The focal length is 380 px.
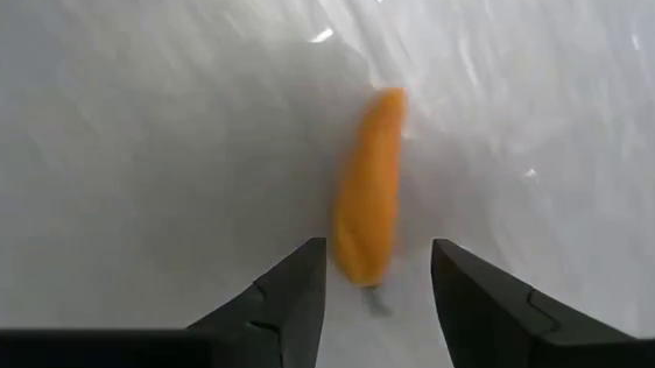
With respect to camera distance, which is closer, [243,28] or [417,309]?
[243,28]

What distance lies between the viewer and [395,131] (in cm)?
10.6

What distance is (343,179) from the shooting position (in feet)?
0.367

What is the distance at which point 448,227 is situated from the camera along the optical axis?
0.389ft

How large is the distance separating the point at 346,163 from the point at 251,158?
28 millimetres

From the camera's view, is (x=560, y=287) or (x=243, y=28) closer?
(x=243, y=28)

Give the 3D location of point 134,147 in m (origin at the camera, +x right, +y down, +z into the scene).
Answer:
(-0.053, -0.010, 0.108)

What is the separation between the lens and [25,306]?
0.116m

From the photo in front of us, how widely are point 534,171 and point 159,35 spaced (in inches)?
4.55

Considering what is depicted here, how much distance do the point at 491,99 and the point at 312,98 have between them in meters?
0.053

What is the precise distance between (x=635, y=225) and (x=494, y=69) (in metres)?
0.075

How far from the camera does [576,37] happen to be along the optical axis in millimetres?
108

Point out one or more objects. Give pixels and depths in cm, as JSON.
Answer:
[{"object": "slim orange pepper", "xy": [368, 197], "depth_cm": 10.6}]

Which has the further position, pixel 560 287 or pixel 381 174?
pixel 560 287

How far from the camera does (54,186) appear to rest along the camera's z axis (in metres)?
0.109

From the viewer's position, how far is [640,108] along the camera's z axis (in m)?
0.113

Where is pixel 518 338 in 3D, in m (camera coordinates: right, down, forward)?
(0.032, 0.026, 0.062)

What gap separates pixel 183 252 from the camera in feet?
0.378
